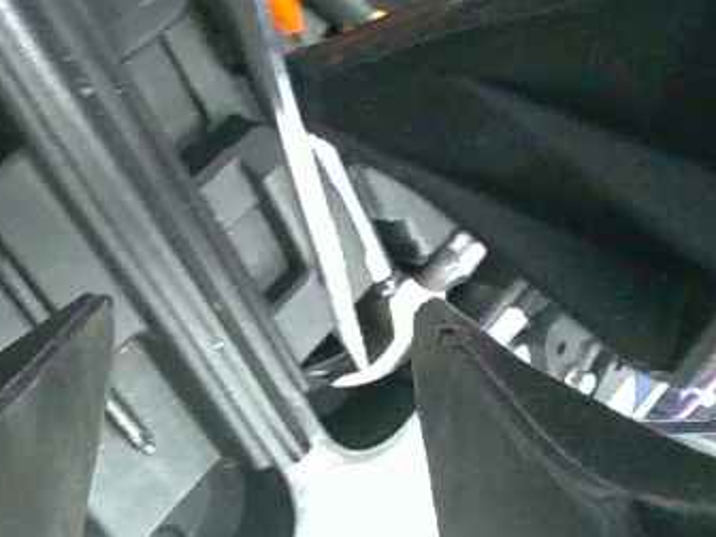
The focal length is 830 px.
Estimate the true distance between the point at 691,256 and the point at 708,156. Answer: ~0.5 inches
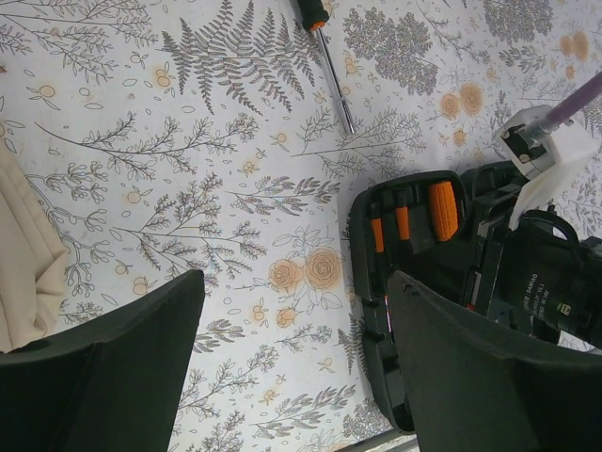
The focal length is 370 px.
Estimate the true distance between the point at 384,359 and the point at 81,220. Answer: ~11.3 inches
